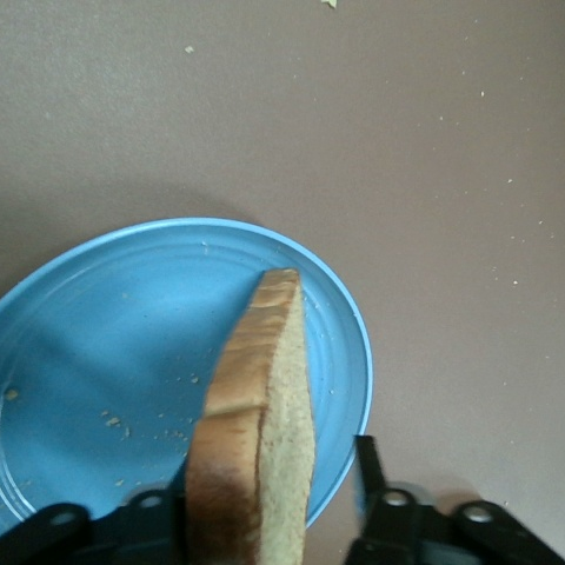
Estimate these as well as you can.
What distance lies between the bread at (271,377) and the tips of the gripper? [millimeters]
Approximately 45 mm.
How far does the TCP still need to travel forward to reach the level of the plate at (86,354)? [millimeters]
Approximately 32 mm.
In this picture, the plate at (86,354) is left of the gripper or right?
Left.
Check the wrist cam and decide if the hand goes up or down to aim at the plate at (86,354).
Up.
